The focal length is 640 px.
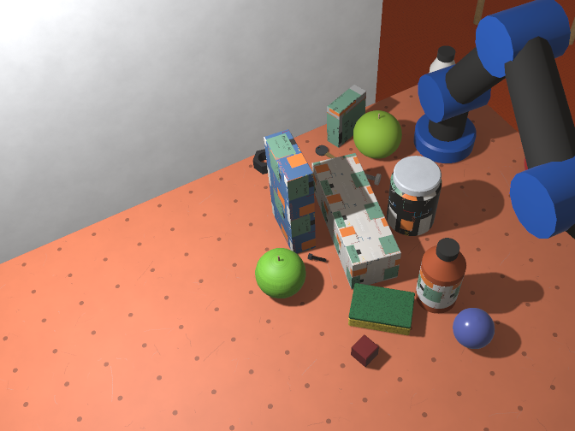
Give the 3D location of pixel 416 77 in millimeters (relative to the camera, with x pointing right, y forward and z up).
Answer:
(500, 2460, 537)

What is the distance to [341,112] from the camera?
107.2 centimetres

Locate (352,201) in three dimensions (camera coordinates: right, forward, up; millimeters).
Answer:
(99, 974, 22)

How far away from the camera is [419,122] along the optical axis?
1.114 m

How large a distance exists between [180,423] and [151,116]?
26.28 inches

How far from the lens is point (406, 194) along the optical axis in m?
0.937

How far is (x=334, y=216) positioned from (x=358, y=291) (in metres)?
0.118

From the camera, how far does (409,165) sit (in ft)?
3.116

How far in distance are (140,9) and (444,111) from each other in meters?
0.553

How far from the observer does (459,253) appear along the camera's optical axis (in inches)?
33.87

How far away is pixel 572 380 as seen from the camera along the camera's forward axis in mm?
852

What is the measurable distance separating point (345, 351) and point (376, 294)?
0.308 feet

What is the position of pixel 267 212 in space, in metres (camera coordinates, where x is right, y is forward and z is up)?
(-0.033, 1.056, 0.005)

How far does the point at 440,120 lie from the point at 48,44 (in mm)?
662

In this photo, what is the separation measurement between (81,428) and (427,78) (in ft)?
2.363

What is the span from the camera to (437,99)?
100.2 centimetres

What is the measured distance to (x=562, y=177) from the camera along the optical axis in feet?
2.246

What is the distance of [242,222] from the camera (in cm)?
104.6
